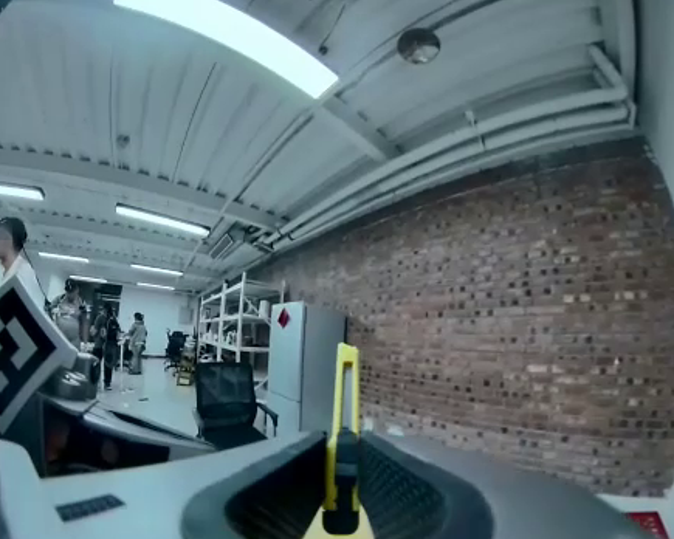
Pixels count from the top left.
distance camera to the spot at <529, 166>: 134 cm
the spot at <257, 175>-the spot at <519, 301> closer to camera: the spot at <519, 301>
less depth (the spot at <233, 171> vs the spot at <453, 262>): the spot at <453, 262>
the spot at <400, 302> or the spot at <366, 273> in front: the spot at <400, 302>
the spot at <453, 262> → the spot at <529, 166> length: 89 cm
